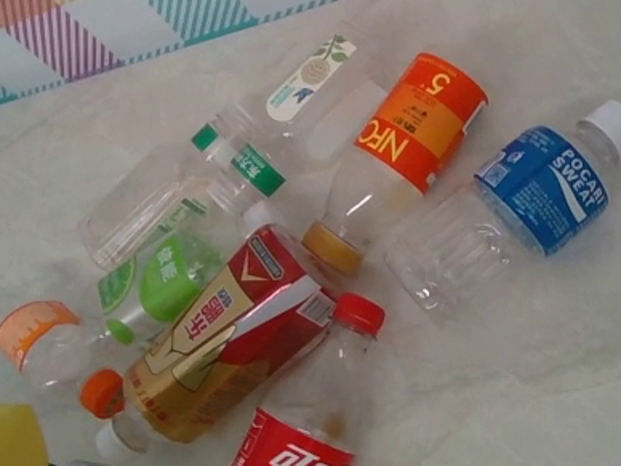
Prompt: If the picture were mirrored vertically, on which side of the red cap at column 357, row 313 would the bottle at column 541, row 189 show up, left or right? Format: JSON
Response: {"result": "right"}

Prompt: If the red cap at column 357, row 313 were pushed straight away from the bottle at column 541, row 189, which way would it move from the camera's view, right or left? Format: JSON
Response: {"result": "left"}

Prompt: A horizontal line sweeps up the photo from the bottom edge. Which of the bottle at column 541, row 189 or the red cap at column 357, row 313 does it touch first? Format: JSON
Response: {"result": "the red cap"}

